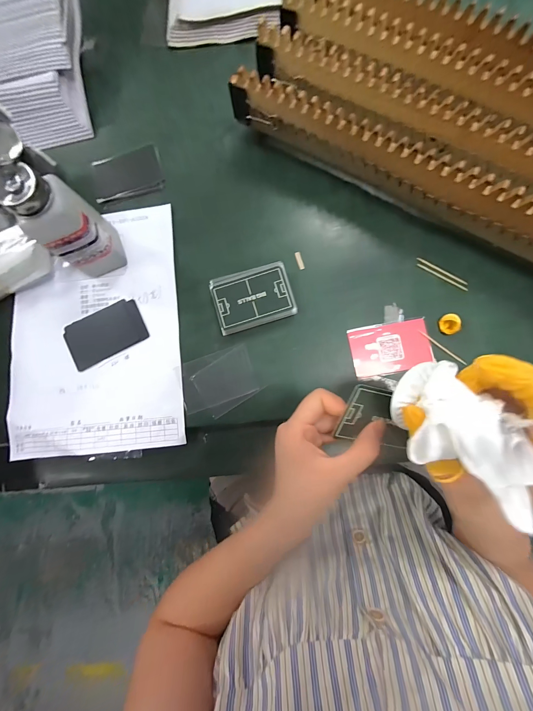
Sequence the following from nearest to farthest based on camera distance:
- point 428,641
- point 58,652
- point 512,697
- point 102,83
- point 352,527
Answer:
point 512,697 < point 428,641 < point 352,527 < point 102,83 < point 58,652

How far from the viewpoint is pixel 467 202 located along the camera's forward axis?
0.933 ft

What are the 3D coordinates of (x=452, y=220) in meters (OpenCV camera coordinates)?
(0.203, -0.147, 0.313)

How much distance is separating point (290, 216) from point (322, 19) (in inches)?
7.83

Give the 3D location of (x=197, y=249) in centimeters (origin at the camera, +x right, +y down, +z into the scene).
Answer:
(-8.5, -13.1, 35.3)

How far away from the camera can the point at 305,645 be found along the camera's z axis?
0.657 feet

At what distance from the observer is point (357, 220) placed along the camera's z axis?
34.6 cm

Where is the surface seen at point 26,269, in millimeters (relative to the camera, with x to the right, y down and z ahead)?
(-293, -105, 349)

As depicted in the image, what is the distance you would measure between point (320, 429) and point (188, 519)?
103.7 centimetres

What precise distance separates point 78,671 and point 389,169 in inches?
70.21

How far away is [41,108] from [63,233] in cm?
22.1

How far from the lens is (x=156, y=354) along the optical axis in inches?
13.47

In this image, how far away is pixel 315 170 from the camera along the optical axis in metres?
0.353

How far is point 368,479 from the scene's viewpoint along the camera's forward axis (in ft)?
1.084

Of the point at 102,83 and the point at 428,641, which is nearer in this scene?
the point at 428,641

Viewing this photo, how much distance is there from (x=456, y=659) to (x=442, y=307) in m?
0.298

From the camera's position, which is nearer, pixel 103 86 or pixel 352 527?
pixel 352 527

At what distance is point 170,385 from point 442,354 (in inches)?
12.18

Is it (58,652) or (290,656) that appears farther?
(58,652)

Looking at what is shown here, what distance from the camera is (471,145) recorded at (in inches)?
11.35

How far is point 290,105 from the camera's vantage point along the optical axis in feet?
0.971

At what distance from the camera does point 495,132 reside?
272 mm

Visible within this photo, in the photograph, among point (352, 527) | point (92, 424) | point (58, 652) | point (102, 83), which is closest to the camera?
point (352, 527)
